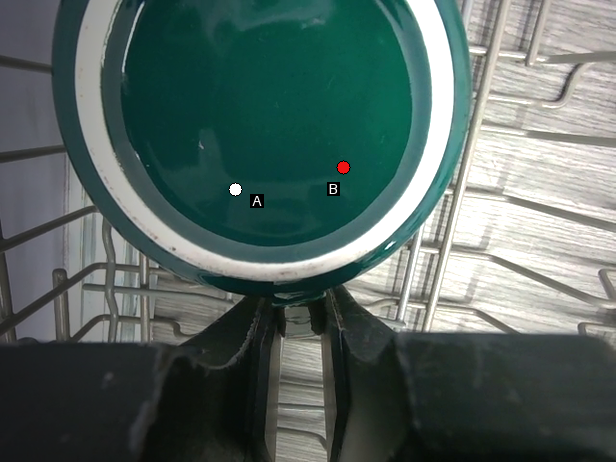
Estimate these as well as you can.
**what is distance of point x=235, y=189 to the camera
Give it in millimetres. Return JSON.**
{"estimate_mm": 106}

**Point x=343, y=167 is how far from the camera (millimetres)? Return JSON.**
{"estimate_mm": 104}

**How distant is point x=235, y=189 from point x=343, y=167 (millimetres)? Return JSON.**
{"estimate_mm": 31}

